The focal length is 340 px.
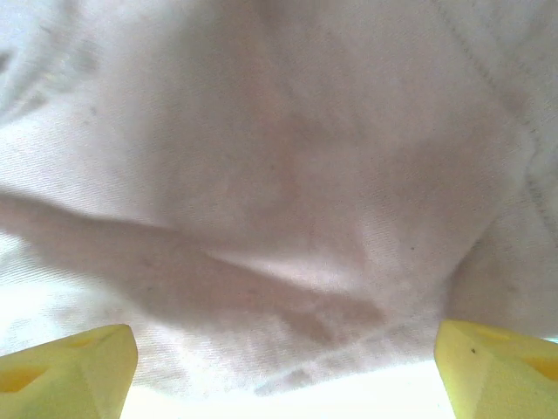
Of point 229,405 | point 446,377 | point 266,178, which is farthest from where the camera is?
point 229,405

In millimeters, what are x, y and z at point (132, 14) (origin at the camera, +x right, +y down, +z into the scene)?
(-47, -61, 106)

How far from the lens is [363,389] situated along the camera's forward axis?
0.120 m

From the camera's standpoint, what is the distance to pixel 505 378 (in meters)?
0.067

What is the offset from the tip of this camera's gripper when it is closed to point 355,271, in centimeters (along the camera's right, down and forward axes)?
(2.3, -1.5, 1.8)

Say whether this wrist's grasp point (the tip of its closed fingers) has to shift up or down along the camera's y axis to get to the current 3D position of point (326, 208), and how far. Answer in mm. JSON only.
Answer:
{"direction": "up", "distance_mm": 36}

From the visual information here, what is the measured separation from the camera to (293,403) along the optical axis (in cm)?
12.6

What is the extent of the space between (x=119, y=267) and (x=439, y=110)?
121 millimetres

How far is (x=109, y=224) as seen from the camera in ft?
0.405

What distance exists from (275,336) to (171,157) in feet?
0.236

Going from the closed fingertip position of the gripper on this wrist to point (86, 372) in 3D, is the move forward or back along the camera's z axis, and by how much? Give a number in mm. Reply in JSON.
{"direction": "back", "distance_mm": 22}

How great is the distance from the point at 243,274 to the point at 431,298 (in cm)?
6.2

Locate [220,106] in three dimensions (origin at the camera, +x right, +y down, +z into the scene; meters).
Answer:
(-0.019, -0.033, 0.108)

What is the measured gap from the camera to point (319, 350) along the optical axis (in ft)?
0.393

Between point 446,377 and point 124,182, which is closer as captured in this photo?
point 446,377

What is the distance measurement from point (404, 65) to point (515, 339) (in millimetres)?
75

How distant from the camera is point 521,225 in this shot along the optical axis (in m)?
0.100

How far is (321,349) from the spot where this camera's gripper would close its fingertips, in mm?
32

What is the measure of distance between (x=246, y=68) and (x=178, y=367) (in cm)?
11.2

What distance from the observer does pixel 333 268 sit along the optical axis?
113mm

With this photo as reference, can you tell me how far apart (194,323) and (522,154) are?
12.0 cm

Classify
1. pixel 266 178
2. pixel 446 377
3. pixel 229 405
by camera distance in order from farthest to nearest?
1. pixel 229 405
2. pixel 266 178
3. pixel 446 377

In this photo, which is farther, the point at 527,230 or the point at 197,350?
the point at 197,350

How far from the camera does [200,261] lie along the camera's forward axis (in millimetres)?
120

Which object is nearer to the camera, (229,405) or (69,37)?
(69,37)

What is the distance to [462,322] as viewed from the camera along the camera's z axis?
0.086m

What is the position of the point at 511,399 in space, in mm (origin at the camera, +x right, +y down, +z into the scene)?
(45, 37, 65)
